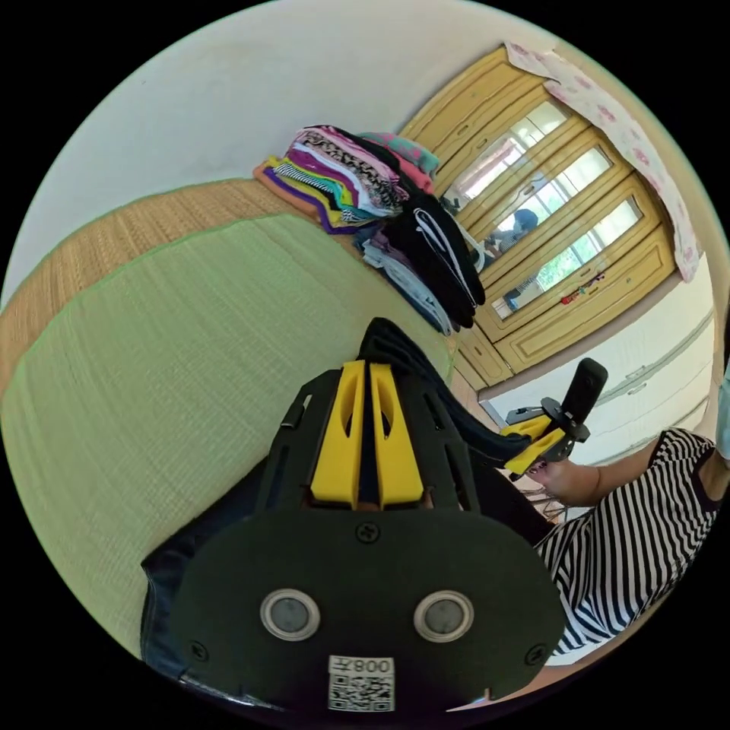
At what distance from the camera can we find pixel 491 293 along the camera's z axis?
1.483 meters

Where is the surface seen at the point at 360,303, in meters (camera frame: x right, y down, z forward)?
(-0.027, -0.199, 0.606)

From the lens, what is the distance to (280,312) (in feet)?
1.436

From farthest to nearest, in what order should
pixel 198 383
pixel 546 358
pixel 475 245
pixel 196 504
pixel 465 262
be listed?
pixel 546 358 > pixel 475 245 > pixel 465 262 > pixel 198 383 > pixel 196 504

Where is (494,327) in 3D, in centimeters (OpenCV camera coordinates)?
(106.7, -37.7, 163.2)

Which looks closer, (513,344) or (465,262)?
(465,262)

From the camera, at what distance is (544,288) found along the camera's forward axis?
128.1 cm

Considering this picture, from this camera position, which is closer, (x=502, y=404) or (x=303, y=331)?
(x=303, y=331)

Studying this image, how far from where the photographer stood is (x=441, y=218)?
54.2 centimetres

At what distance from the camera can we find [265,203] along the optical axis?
1.911 feet

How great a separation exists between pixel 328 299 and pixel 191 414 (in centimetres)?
41.3

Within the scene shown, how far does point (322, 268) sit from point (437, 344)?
465mm

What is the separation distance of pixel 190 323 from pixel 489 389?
2.473m

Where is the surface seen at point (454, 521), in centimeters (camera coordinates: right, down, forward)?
(2.4, 4.2, 4.9)

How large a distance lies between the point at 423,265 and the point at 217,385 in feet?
2.247

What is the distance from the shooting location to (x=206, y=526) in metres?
0.200

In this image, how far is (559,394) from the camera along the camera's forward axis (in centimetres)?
164.7

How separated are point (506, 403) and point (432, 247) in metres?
2.028

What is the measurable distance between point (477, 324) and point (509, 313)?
0.974 feet

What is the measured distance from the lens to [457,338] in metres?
0.850

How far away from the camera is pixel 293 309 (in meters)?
0.461

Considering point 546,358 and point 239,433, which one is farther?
point 546,358

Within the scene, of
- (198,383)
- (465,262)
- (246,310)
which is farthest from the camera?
(465,262)
